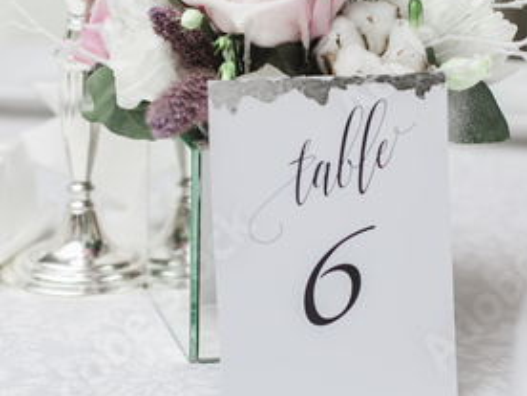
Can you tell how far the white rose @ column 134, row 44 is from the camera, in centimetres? 93.4
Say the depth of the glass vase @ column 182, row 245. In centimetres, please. 108.0
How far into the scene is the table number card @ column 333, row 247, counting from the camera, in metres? 0.924
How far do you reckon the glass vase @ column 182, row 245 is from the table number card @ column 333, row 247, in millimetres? 175
